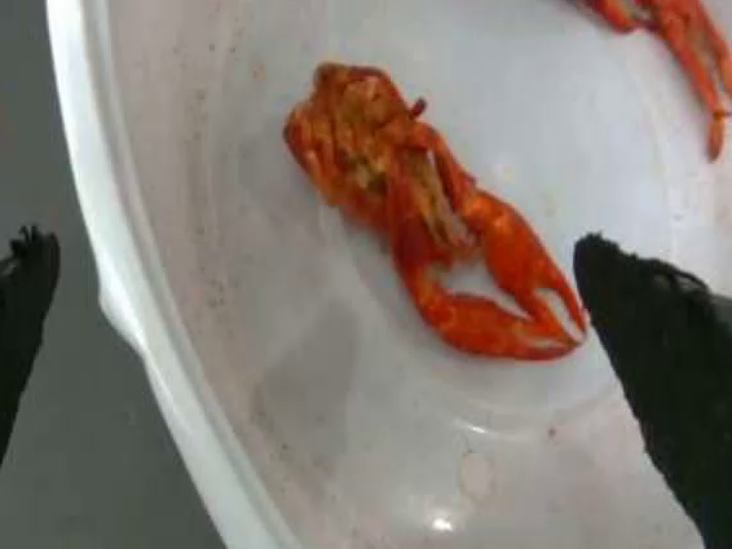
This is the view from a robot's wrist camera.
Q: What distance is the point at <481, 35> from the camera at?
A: Maybe 20.8 centimeters.
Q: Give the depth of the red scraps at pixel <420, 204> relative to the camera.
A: 16.6 centimeters.
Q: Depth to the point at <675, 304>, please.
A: 10.5 centimeters from the camera.
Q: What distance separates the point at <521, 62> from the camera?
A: The point at <521, 62> sits about 21.1 centimeters away.
